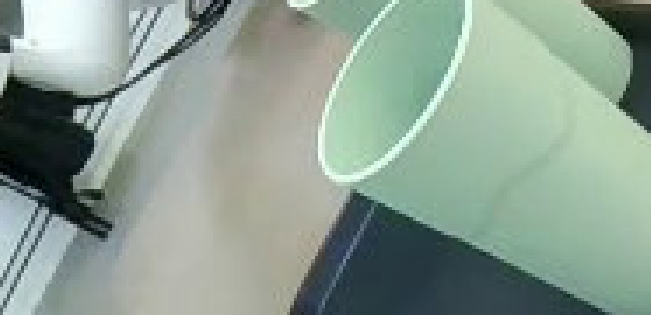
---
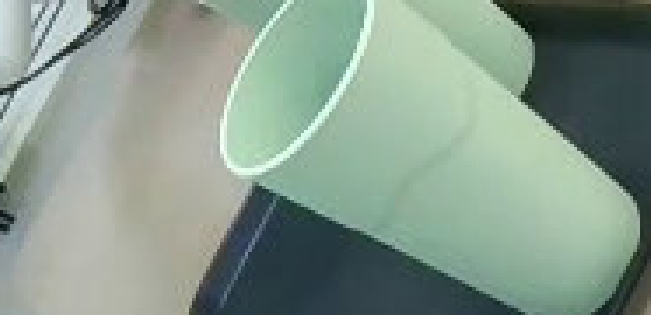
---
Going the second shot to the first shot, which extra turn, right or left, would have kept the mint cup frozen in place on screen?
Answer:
right
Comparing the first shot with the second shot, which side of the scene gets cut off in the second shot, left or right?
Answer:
left
